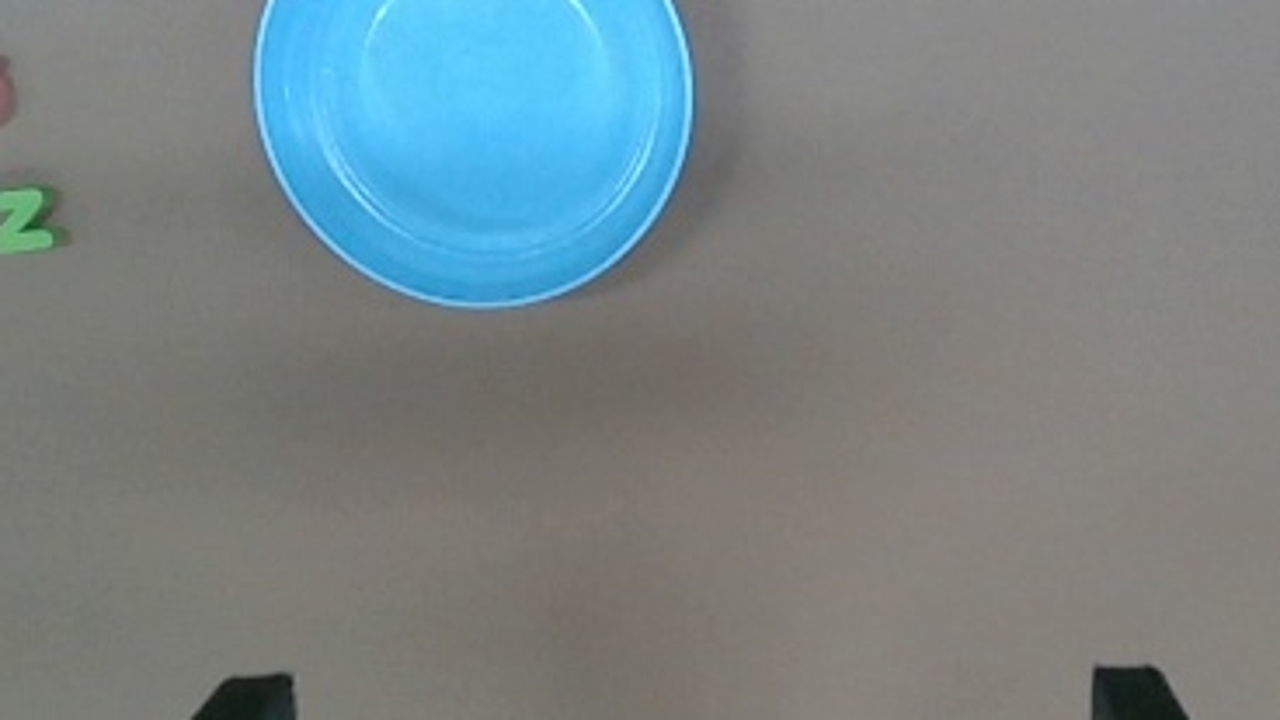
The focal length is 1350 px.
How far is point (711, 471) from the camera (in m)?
0.658
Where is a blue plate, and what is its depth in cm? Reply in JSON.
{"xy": [474, 88], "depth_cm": 62.2}
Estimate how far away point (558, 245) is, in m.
0.626
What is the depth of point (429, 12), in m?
0.616
